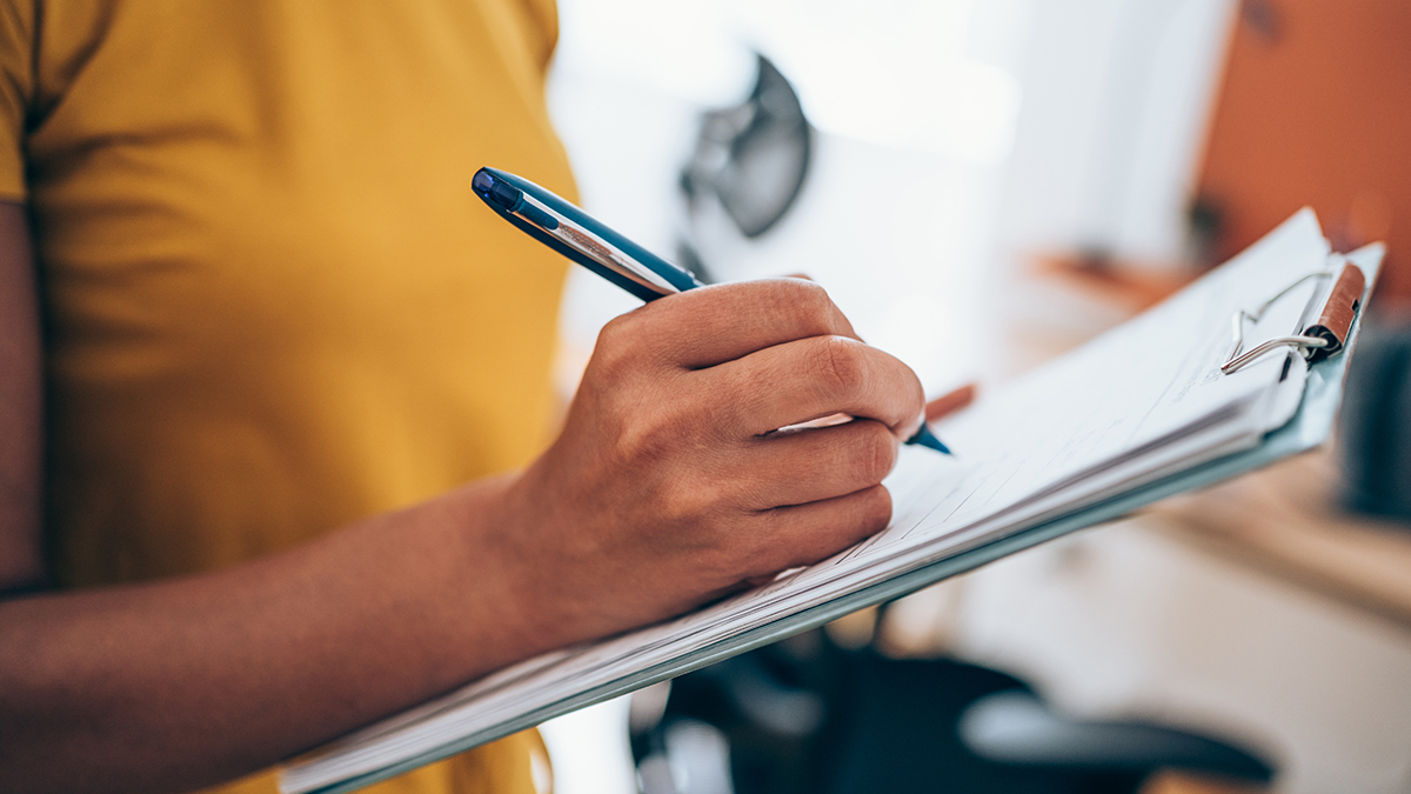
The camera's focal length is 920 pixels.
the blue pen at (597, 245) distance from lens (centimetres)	23.0
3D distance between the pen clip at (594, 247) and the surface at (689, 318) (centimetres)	3.1
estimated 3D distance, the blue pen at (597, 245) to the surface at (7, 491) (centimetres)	18.4
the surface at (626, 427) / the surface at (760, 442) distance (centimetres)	3.3
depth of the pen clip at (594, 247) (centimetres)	23.0
